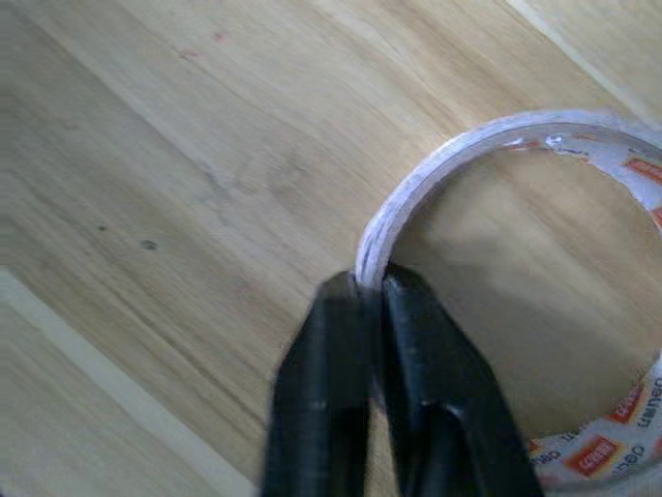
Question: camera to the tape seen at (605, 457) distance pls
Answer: roughly 9.5 centimetres

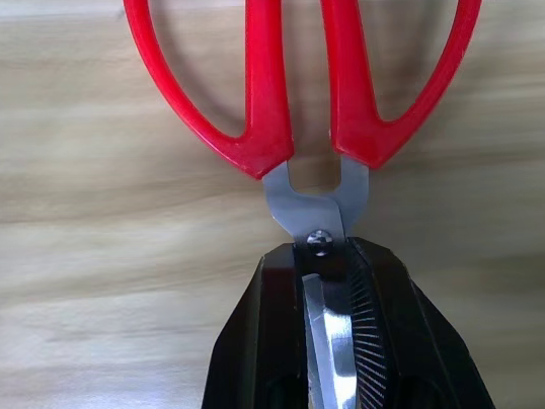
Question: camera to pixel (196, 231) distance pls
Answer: roughly 11.6 centimetres

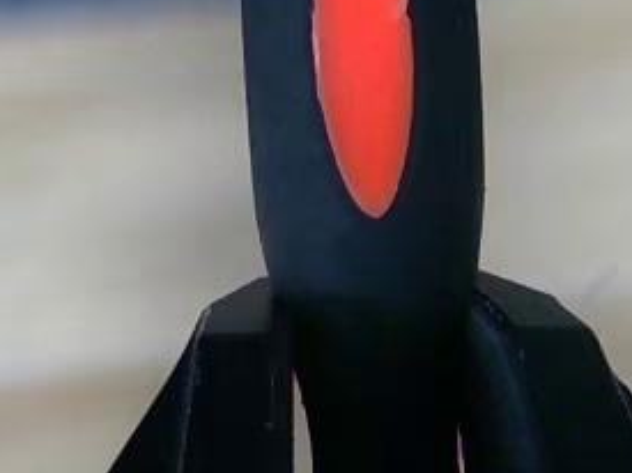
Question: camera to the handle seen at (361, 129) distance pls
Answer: roughly 8.6 centimetres

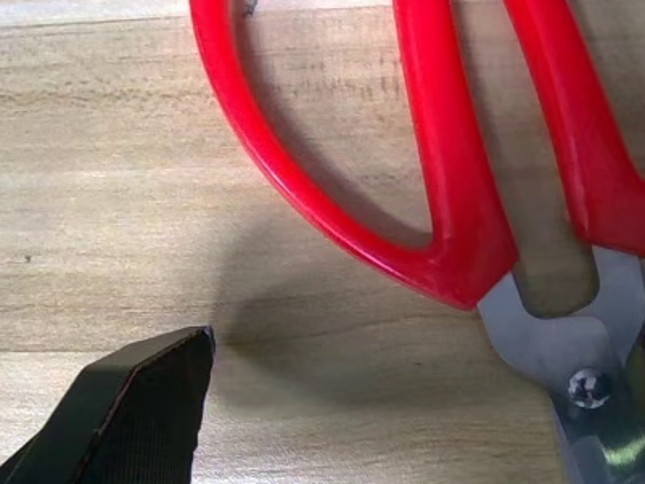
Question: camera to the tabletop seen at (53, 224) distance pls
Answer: roughly 11.6 centimetres

